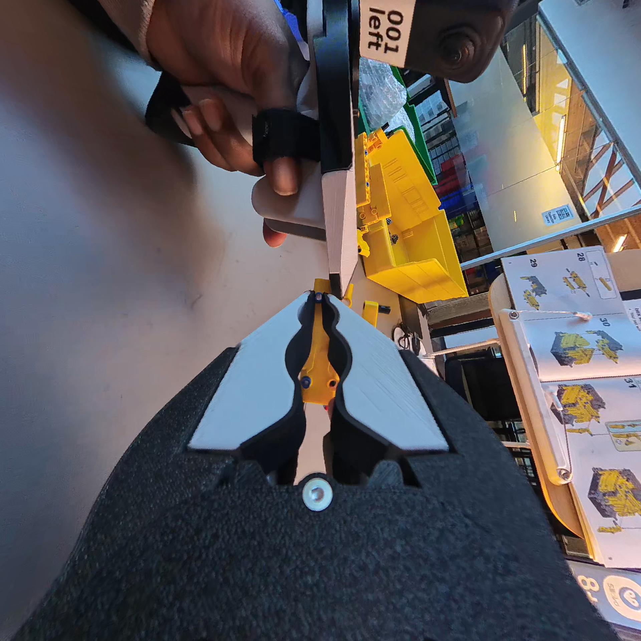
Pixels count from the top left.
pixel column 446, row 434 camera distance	0.07 m
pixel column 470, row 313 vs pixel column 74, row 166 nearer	pixel column 74, row 166
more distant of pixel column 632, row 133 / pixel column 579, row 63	pixel column 579, row 63
